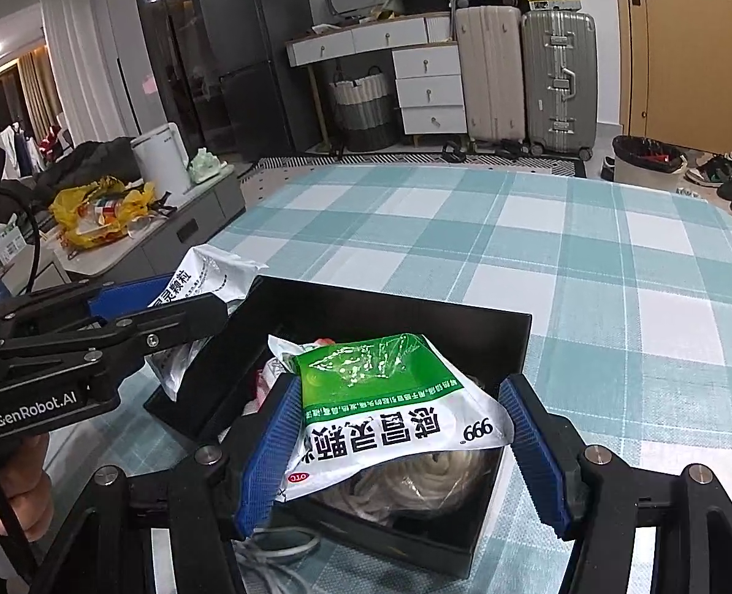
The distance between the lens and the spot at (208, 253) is 0.20 m.
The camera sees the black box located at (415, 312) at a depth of 0.20 m.
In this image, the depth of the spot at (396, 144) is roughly 2.01 m.
